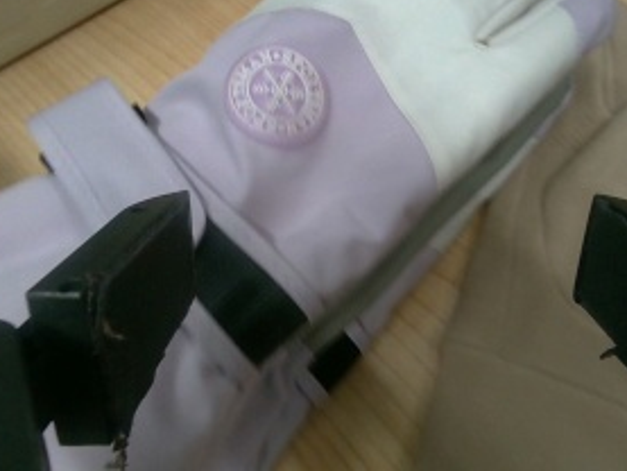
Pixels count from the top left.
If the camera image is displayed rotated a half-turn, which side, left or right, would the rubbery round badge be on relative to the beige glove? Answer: Right
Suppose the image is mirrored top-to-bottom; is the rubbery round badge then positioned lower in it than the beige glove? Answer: Yes
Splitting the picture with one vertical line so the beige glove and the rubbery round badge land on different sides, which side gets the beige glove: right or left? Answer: Right
